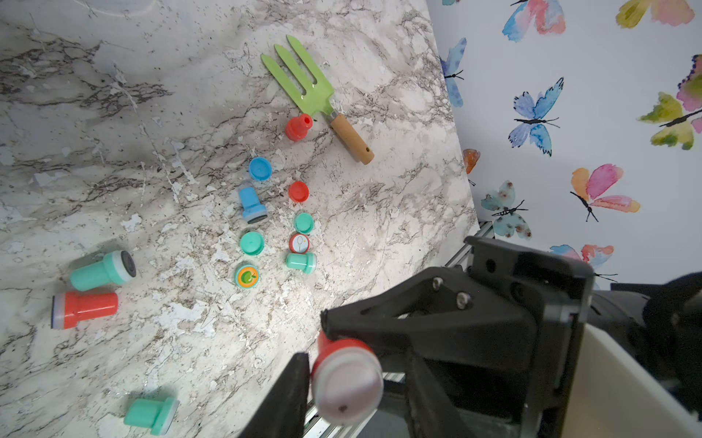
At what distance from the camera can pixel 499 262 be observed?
4.47 inches

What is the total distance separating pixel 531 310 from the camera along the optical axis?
0.09 metres

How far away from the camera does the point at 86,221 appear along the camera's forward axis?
0.686 ft

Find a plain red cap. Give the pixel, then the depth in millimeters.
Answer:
[298,192], 328 millimeters

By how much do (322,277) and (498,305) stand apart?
27.4 centimetres

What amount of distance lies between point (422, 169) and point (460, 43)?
33.8 cm

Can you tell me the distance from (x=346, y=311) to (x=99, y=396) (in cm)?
25.8

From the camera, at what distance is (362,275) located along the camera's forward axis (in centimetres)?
39.8

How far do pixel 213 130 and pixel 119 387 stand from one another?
0.802ft

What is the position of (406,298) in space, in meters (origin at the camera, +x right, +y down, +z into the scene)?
(0.026, 0.036, 0.125)

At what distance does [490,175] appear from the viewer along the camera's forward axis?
2.167 feet

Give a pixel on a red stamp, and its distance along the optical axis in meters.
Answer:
(343,373), 0.083 meters

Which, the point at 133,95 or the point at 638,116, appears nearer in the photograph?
the point at 133,95

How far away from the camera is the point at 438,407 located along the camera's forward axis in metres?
0.06

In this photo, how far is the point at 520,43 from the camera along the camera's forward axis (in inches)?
20.47

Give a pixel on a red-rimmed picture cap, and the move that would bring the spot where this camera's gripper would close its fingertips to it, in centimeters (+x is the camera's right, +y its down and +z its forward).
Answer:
[298,242], offset (-7.3, -2.6, 22.7)

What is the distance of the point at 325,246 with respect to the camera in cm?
35.6

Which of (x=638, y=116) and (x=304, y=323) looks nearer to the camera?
(x=304, y=323)

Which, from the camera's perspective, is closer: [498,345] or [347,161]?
[498,345]

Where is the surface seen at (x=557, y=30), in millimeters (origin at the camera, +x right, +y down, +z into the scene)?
(390, -350, 474)
